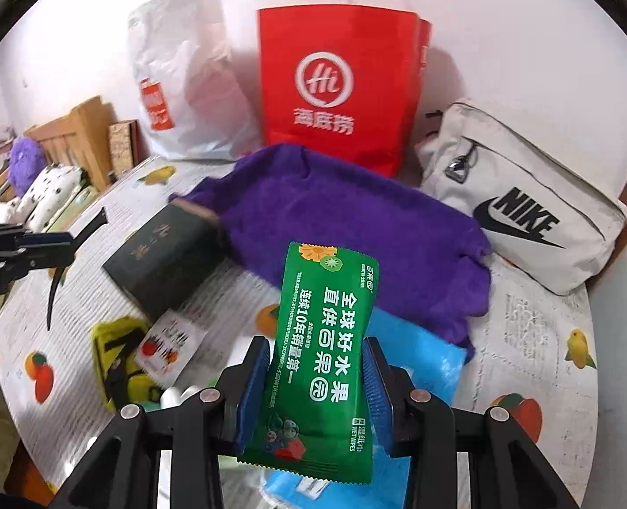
Quick one: depth of the surface at (169, 372)? (in centimetres) Just the number.
18.4
Checking: how far is the surface at (482, 174) from my camera right now? (in centimetres) Just the number.
29.4
Distance between the surface at (355, 245) and the surface at (169, 372) please
(in centimetres) Just the number.
23.9
What's the z-distance of the surface at (132, 150) from the camera? (in centimetres) Just the number.
69.1
What distance separates the surface at (454, 230) from the camera? (in centimetres) Just the number.
32.6
